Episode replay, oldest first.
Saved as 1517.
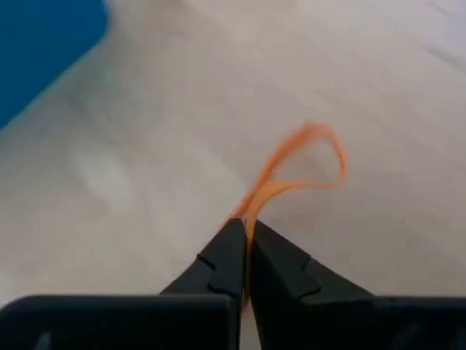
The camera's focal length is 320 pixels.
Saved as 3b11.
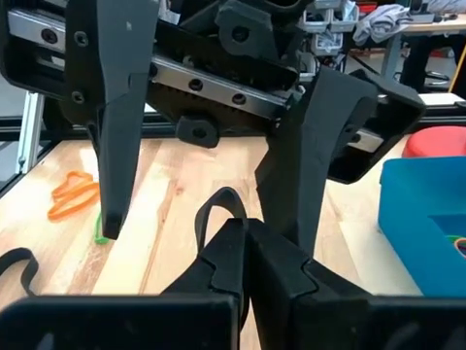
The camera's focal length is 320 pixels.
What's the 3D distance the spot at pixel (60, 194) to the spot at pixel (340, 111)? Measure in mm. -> Looks like 375 mm.
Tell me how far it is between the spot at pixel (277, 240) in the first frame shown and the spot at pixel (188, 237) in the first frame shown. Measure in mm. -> It's about 42 mm.
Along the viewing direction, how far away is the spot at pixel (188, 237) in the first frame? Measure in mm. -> Maybe 117 mm.
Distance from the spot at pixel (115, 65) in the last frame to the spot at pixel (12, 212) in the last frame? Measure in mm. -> It comes to 358 mm.
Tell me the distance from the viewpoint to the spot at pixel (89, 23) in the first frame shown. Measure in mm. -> It's about 139 mm away.
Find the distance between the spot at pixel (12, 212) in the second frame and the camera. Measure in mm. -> Its depth is about 364 mm.
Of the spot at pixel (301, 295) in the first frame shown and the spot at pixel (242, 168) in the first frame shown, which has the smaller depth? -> The spot at pixel (301, 295) in the first frame shown is in front.
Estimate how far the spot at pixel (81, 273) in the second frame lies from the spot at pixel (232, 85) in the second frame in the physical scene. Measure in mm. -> Around 243 mm.
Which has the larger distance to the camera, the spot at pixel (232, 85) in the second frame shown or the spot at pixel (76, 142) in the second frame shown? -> Probably the spot at pixel (76, 142) in the second frame shown.
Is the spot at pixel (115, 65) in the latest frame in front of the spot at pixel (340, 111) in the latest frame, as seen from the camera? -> Yep.
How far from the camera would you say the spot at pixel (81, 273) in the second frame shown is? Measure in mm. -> Around 286 mm.
